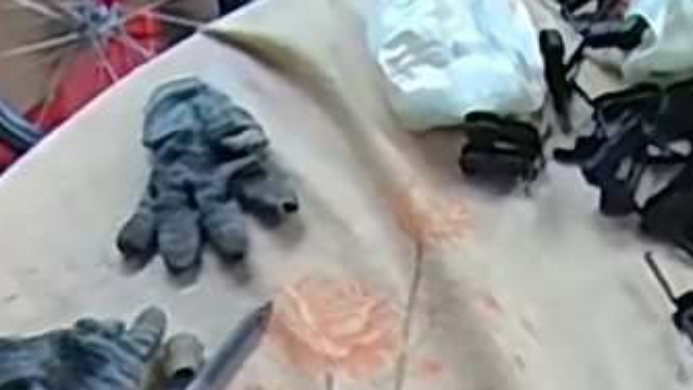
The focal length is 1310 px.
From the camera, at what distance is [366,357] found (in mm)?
712

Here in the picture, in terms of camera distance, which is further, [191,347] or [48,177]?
[48,177]

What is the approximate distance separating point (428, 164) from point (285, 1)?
0.24 meters

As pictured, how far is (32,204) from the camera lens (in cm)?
84.8

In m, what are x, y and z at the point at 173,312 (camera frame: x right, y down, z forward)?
(-0.096, 0.065, 0.737)

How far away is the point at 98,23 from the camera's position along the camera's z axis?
2272mm

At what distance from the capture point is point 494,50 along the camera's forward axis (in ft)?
2.77

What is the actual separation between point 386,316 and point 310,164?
14.0cm

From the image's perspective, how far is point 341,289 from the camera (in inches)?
29.52

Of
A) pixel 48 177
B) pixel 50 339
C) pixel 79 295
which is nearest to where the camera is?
pixel 50 339

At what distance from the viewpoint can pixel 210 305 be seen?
0.75 m

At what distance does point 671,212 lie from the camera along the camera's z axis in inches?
29.85

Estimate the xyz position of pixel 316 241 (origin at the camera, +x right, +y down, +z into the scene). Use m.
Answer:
(-0.018, 0.028, 0.784)

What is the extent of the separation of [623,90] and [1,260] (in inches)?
15.96

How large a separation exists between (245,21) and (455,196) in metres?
0.26

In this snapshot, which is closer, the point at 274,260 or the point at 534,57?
the point at 274,260

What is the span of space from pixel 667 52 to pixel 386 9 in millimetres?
195

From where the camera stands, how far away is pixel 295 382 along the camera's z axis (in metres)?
0.71

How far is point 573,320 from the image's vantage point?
0.71 metres

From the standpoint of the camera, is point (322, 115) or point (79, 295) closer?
point (79, 295)

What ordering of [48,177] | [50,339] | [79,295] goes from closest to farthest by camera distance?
[50,339]
[79,295]
[48,177]

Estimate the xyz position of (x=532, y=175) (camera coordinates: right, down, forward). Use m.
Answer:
(0.115, -0.012, 0.806)

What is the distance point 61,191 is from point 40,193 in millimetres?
13
